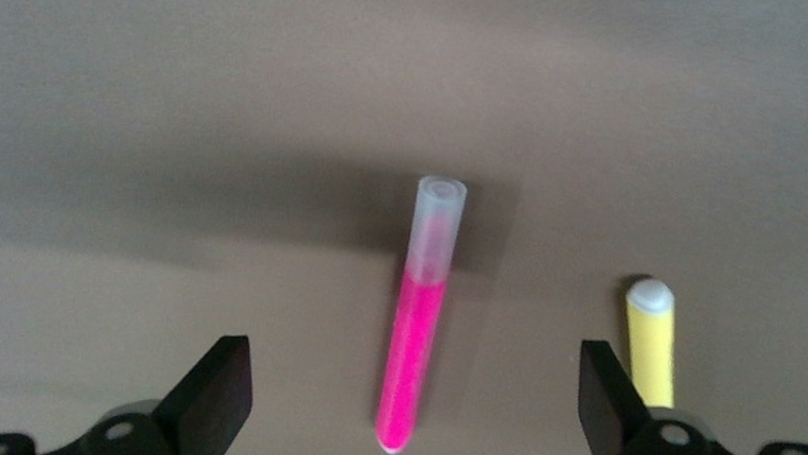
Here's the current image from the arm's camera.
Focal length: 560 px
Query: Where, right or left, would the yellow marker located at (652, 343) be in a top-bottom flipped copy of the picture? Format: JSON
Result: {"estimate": "right"}
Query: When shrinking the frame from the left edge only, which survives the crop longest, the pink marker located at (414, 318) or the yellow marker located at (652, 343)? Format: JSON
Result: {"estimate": "the yellow marker"}
